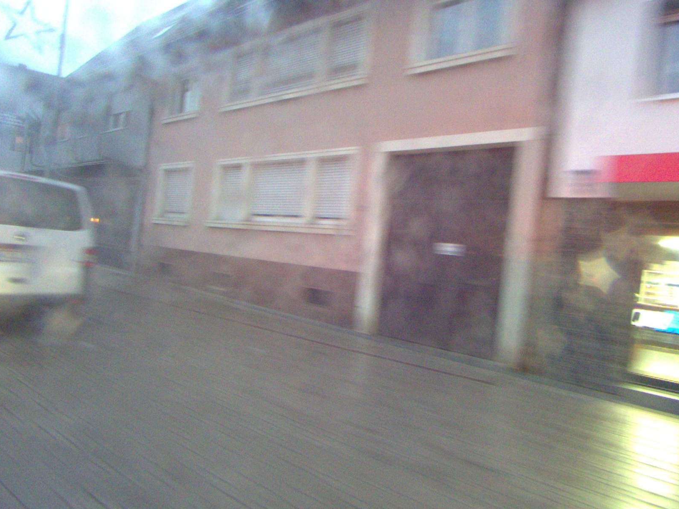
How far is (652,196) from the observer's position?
17.4 ft

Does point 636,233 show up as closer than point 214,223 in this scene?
Yes

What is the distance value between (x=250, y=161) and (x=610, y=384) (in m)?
8.70

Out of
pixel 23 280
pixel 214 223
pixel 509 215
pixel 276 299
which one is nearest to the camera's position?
pixel 23 280

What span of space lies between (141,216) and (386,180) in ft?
29.6

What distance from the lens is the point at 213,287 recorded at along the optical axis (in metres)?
11.2

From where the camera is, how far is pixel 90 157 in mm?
16207

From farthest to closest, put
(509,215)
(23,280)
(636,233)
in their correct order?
(509,215), (636,233), (23,280)

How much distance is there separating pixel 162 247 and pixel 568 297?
11078 mm

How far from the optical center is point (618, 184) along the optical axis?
16.3 feet

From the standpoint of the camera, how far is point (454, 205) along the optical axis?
7.47 meters

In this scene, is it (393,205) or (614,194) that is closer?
(614,194)

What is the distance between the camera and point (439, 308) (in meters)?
7.46

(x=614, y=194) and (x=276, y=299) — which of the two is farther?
(x=276, y=299)

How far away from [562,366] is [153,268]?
11.5 m

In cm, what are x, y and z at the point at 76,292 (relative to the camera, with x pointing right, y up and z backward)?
(-357, -51, -576)

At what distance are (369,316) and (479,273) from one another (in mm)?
2274

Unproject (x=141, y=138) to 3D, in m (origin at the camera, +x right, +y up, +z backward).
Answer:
(-6.46, 3.62, -13.93)

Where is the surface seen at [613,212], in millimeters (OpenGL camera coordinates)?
(3786, 558, -5710)

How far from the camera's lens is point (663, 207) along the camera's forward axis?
544cm

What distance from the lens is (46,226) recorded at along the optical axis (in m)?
5.48

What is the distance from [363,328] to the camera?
8137mm

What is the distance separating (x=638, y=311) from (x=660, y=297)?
0.32 m
